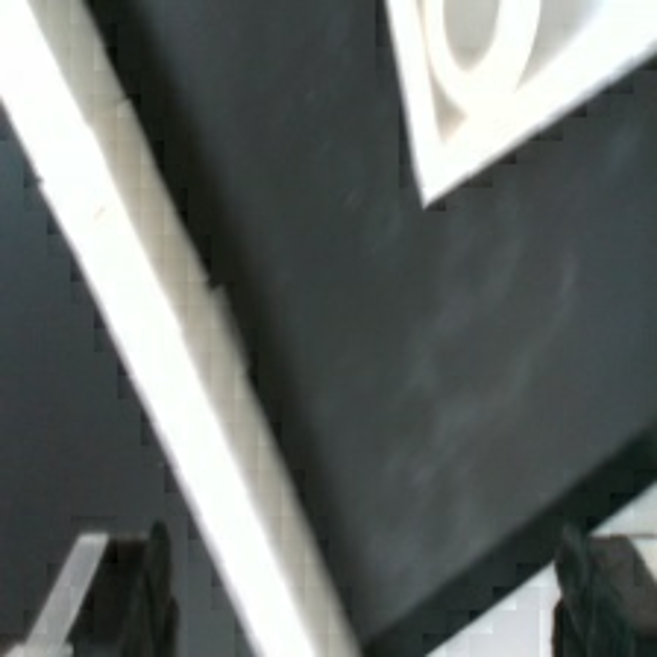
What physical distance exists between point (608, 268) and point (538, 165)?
39 mm

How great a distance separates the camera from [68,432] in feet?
0.704

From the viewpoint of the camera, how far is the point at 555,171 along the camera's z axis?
0.584 feet

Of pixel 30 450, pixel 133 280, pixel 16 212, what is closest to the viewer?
pixel 133 280

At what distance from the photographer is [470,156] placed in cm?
14.8

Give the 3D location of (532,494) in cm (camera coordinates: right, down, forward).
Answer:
(9.0, 4.4, 21.1)

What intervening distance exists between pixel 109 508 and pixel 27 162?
0.095m

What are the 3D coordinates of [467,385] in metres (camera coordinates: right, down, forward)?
(0.058, 0.015, 0.200)

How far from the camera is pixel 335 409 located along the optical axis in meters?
0.204

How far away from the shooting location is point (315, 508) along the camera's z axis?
21.6 centimetres

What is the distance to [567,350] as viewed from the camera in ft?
0.638

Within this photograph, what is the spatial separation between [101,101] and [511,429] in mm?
179

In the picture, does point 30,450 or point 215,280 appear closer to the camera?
point 215,280

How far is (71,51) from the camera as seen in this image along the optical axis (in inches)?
6.16

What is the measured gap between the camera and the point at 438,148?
0.146m

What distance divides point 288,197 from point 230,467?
0.211 ft

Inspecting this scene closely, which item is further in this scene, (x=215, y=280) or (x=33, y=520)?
(x=33, y=520)

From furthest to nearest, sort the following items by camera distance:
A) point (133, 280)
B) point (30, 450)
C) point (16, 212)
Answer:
point (30, 450) > point (16, 212) > point (133, 280)

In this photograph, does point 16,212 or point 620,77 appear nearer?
point 620,77

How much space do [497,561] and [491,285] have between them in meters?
0.080

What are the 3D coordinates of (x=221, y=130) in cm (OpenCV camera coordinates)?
(-4.3, -4.2, 17.9)

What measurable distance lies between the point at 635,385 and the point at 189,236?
19.0 cm

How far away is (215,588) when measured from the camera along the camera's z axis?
232mm
